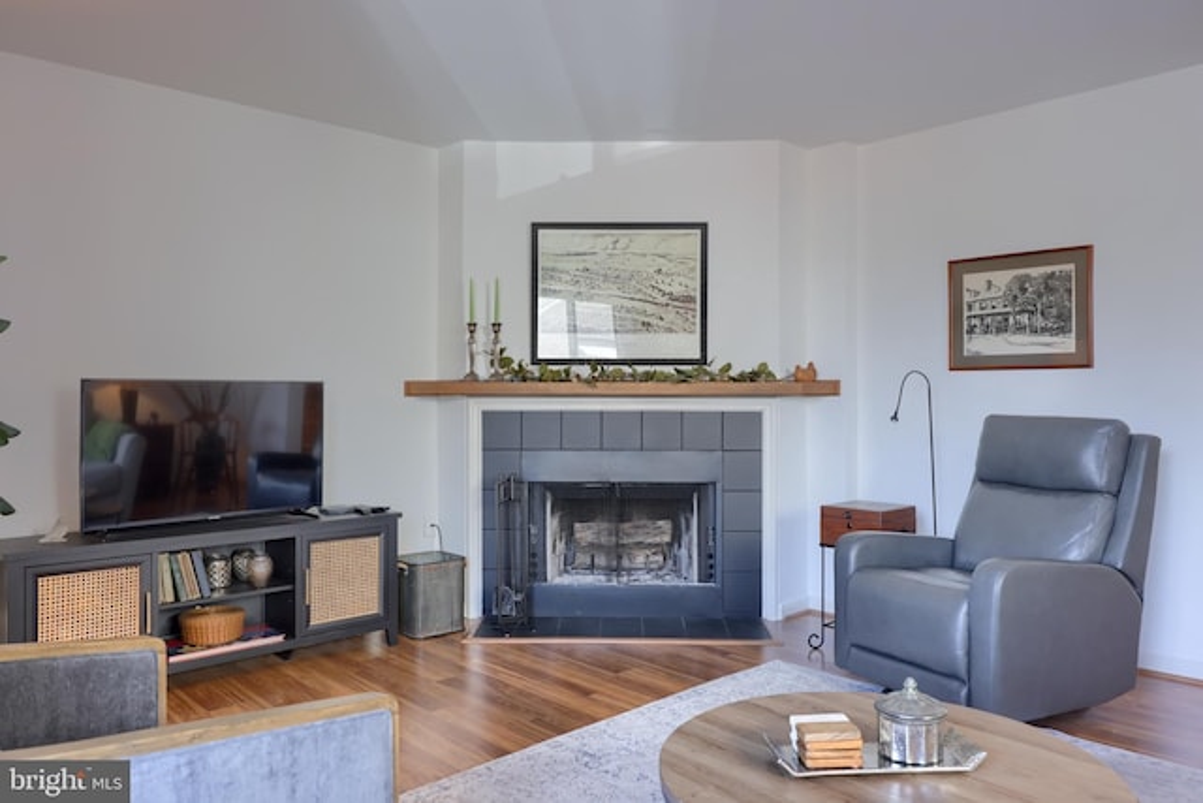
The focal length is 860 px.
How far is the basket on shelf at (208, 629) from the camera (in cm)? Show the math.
Edges: (179, 629), (245, 623)
Actual size ≈ 27.0 cm
Size in the image = √((245 − 179)² + (629 − 623)²) = 66 px
Distance = focal length × actual size / size in the image = 860 × 27.0 / 66 = 351.8 cm
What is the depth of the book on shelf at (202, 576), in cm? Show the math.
Edges: (196, 550), (207, 597)
Actual size ≈ 19.7 cm
Size in the image = √((207 − 196)² + (597 − 550)²) = 48 px
Distance = focal length × actual size / size in the image = 860 × 19.7 / 48 = 353.0 cm
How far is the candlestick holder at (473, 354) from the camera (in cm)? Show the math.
Edges: (474, 321), (471, 381)
Actual size ≈ 31.0 cm
Size in the image = √((474 − 471)² + (381 − 321)²) = 60 px
Distance = focal length × actual size / size in the image = 860 × 31.0 / 60 = 444.3 cm
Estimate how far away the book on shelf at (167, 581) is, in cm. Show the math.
Edges: (165, 553), (167, 603)
Actual size ≈ 20.0 cm
Size in the image = √((167 − 165)² + (603 − 553)²) = 50 px
Distance = focal length × actual size / size in the image = 860 × 20.0 / 50 = 344.0 cm
